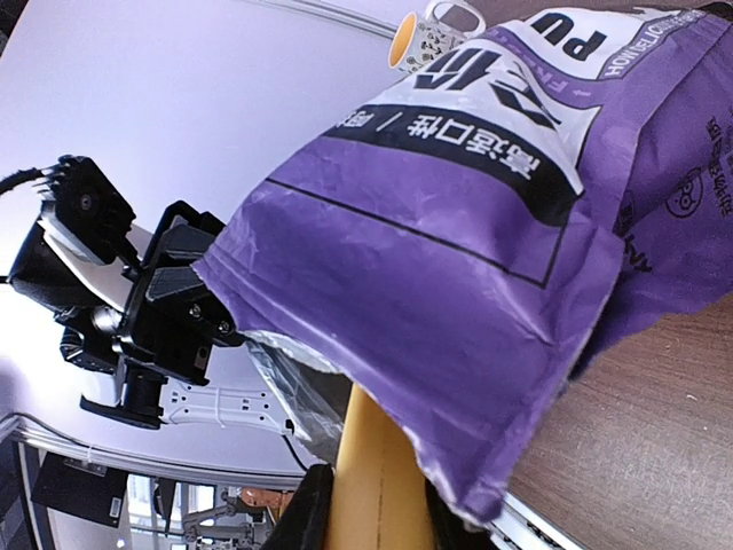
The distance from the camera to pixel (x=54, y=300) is 8.0 inches.
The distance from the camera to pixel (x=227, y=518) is 44.6 inches.
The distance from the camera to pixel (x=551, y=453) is 11.0 inches.
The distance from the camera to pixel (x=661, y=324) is 8.3 inches.
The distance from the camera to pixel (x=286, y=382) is 7.5 inches.
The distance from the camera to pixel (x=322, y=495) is 2.9 inches.
